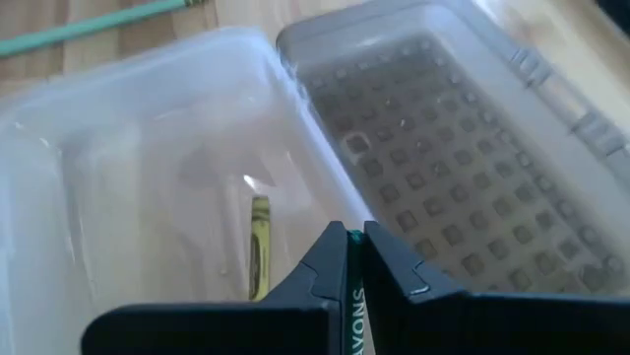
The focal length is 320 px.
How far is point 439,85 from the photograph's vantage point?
8.17 inches

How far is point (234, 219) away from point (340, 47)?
13.8cm

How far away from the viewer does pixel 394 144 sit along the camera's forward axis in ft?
0.608

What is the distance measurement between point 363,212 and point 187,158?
0.328 ft

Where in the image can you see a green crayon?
(354, 308)

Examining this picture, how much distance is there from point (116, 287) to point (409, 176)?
0.506ft

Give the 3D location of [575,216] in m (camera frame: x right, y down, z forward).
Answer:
(0.140, 0.021, 0.174)

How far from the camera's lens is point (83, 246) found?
15.0cm

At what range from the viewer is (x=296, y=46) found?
0.718 ft

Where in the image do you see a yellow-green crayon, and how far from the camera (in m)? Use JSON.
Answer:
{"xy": [258, 248], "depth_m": 0.155}

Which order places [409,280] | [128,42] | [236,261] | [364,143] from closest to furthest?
[409,280] → [236,261] → [364,143] → [128,42]

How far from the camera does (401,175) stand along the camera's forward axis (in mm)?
177

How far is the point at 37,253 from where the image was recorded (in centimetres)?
14.6

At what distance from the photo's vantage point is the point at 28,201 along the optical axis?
6.09 inches

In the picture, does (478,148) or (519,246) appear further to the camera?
(478,148)

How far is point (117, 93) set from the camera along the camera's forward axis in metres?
0.181

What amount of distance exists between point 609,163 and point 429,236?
0.130 m

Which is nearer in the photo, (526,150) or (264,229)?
(264,229)

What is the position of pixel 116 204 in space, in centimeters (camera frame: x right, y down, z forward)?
(-10.3, 1.3, 16.1)
